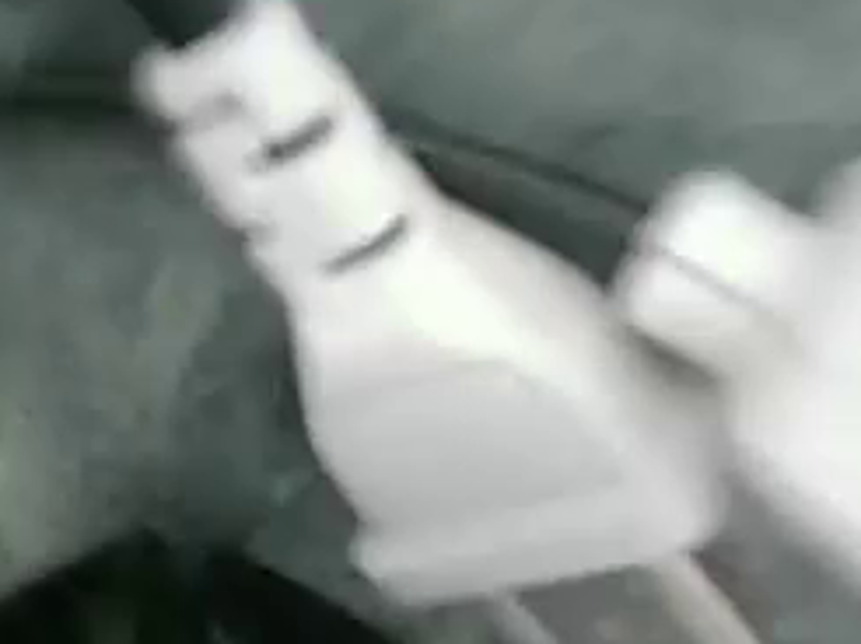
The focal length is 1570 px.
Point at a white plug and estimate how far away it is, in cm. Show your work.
Location: (421, 302)
Endpoints: (305, 414), (588, 283)
Span in the image = √((588 − 305)² + (414 − 283)²) = 312 px
Physical span ≈ 1.8 cm
Depth = focal length × physical span ÷ span in the image = 1570 × 1.8 ÷ 312 = 9.1 cm
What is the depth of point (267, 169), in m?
0.085
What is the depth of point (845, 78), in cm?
8.5
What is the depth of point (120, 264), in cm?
9.4
